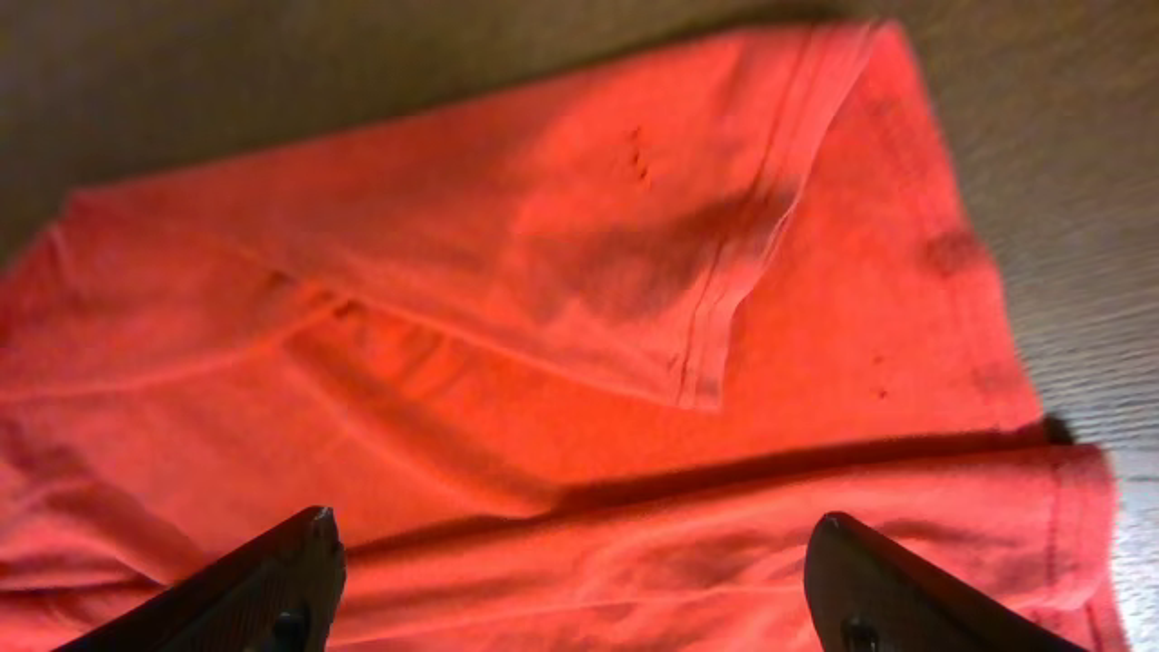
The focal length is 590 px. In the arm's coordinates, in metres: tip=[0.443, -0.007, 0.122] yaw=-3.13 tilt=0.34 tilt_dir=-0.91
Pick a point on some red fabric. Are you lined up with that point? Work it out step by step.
Red fabric: at (401, 319)
Going straight down, the gripper lands at: (648, 361)
Offset right in the image ≈ -0.099 m
Offset up in the image ≈ 0.013 m
Image right, in the arm's axes = (cos(yaw), sin(yaw)) = (cos(-3.13), sin(-3.13)) = (-1.000, -0.012)
Image up, in the arm's axes = (-sin(yaw), cos(yaw)) = (0.012, -1.000)
Move = offset right × image right + offset up × image up = -0.099 × (-1.000, -0.012) + 0.013 × (0.012, -1.000) = (0.099, -0.012) m
Goal = tip + move = (0.443, -0.007) + (0.099, -0.012) = (0.542, -0.019) m
Length of the move = √(0.099² + (-0.012)²) = 0.100 m
Lined up (within 0.02 m)? 0.100 ≥ 0.02, so no
